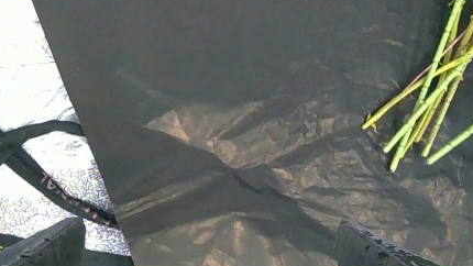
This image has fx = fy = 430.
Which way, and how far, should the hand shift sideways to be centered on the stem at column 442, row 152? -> Right by 205 mm
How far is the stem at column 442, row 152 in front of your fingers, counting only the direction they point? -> 179 mm
